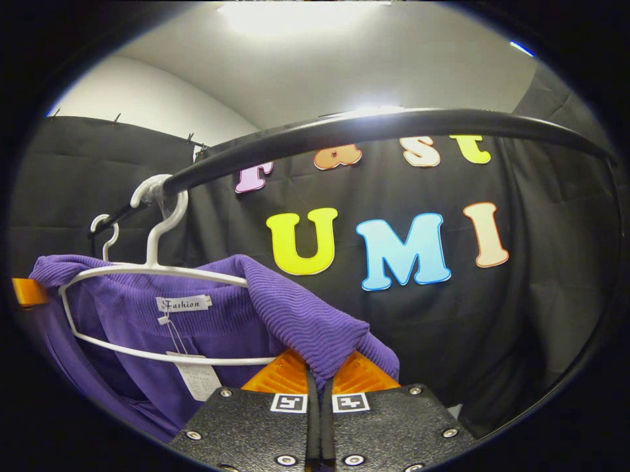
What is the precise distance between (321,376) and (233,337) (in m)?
0.095

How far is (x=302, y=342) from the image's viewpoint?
0.108 metres

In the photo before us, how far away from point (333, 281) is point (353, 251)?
14.8cm

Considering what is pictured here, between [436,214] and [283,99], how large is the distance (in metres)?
2.497

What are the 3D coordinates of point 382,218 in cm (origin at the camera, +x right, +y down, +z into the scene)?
(25.5, -7.6, 76.4)

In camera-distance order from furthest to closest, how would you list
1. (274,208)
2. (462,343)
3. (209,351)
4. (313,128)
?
(274,208)
(462,343)
(209,351)
(313,128)

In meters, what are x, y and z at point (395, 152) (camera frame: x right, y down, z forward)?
(0.351, -0.420, 0.810)

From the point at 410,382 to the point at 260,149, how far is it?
90.0 centimetres

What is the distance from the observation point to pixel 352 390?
0.072 metres

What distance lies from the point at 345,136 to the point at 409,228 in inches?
28.26

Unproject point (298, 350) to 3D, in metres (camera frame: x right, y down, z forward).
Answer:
(-0.010, 0.074, 0.104)

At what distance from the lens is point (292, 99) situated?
213.5 cm

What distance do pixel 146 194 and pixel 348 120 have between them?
0.568 feet

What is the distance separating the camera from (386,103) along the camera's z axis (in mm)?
2169

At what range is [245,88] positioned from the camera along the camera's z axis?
179.2 cm

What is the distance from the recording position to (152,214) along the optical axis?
34.27 inches

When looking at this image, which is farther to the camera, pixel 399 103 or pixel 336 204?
pixel 399 103

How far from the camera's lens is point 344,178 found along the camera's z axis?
85.0 cm

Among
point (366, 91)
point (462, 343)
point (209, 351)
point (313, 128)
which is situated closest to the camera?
point (313, 128)

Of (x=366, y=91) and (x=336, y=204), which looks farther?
(x=366, y=91)

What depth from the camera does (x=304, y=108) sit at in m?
2.329

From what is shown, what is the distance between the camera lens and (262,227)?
0.901 metres

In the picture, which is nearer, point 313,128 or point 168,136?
point 313,128
